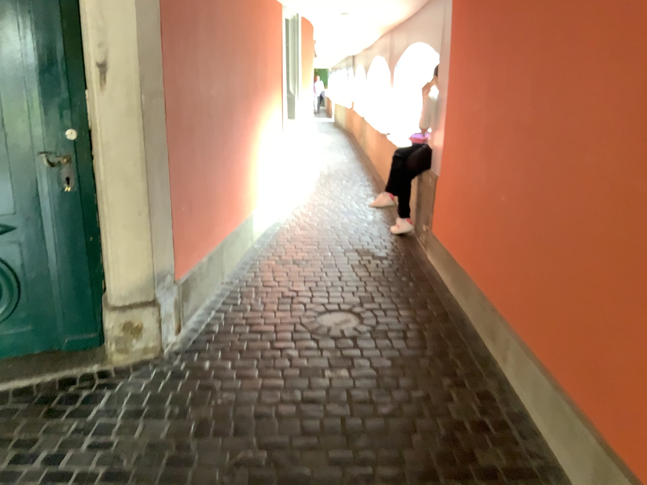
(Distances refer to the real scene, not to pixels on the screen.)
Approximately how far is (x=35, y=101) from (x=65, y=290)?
34.4 inches

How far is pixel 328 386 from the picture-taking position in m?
2.47

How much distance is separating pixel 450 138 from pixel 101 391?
2.70m

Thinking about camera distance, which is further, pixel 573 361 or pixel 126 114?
pixel 126 114

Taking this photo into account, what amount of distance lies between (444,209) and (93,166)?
7.72ft

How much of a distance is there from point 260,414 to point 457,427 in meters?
0.81

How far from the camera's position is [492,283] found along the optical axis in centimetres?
281

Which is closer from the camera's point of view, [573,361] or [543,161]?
[573,361]

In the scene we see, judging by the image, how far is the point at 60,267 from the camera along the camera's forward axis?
2.55 m

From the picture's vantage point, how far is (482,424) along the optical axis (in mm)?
2213

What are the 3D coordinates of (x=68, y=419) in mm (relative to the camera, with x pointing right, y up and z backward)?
(-1034, -731, -2240)

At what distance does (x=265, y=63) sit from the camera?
4559 mm

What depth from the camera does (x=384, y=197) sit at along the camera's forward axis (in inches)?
187

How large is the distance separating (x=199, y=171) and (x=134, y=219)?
2.42 feet

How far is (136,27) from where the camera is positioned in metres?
2.25

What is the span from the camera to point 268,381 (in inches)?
99.0

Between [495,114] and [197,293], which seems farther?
[197,293]

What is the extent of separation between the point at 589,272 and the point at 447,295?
5.54ft

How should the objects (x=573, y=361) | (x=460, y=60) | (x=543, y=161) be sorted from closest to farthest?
(x=573, y=361)
(x=543, y=161)
(x=460, y=60)

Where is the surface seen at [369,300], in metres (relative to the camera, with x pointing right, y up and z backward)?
(0.32, -0.37, -3.44)

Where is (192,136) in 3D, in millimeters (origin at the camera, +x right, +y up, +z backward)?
(-687, 580, -2951)

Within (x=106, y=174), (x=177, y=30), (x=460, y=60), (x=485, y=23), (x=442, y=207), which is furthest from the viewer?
(x=442, y=207)

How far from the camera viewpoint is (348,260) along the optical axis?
4207mm
